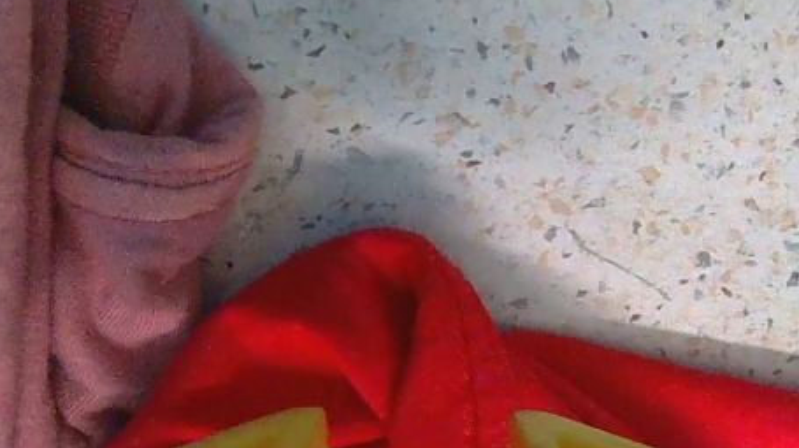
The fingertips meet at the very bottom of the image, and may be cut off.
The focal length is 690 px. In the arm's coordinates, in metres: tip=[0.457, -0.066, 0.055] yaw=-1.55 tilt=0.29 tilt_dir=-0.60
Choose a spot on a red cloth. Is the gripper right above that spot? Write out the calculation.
Red cloth: pixel (366, 329)
Where the gripper would land: (394, 368)
Gap right in the image ≈ -0.005 m
Gap up in the image ≈ 0.006 m
Image right, in the arm's axes = (cos(yaw), sin(yaw)) = (cos(-1.55), sin(-1.55)) = (0.021, -1.000)
Image up, in the arm's axes = (-sin(yaw), cos(yaw)) = (1.000, 0.021)
Move = gap right · image right + gap up · image up = -0.005 · (0.021, -1.000) + 0.006 · (1.000, 0.021) = (0.006, 0.005) m
Target = tip + move = (0.457, -0.066) + (0.006, 0.005) = (0.463, -0.061) m
Length of the move = √(0.006² + 0.005²) = 0.008 m
Lined up (within 0.02 m)? 0.008 < 0.02, so yes
